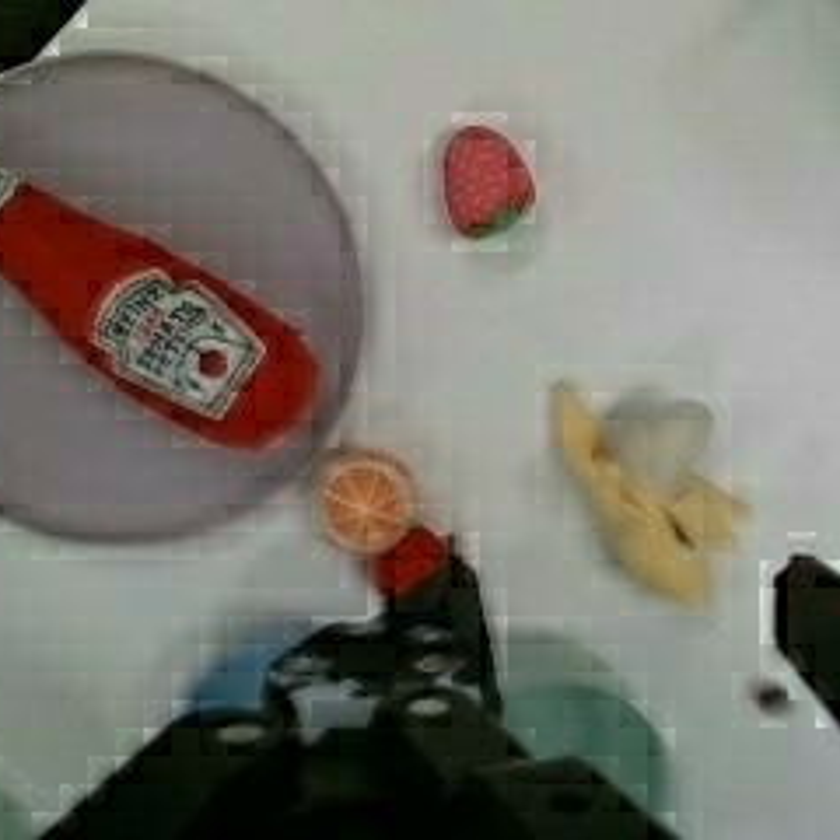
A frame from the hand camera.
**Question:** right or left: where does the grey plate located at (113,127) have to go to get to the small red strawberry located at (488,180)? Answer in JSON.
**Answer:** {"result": "right"}

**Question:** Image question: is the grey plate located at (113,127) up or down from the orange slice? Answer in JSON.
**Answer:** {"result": "up"}

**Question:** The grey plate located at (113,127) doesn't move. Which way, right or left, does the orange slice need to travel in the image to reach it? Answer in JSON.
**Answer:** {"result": "left"}

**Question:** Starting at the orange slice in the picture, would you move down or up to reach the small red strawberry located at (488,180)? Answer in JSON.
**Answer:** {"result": "up"}

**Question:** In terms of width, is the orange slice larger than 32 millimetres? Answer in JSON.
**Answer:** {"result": true}

